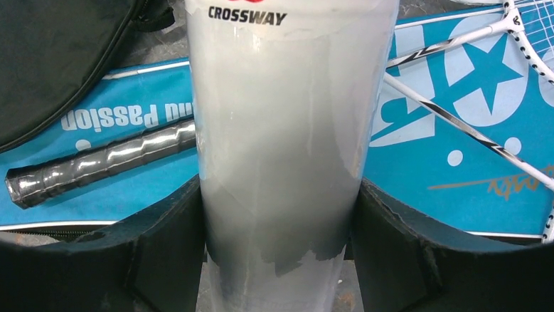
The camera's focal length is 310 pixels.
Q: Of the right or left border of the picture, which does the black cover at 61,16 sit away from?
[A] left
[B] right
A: [B]
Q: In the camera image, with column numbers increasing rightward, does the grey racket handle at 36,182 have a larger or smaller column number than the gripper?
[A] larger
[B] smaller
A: [B]
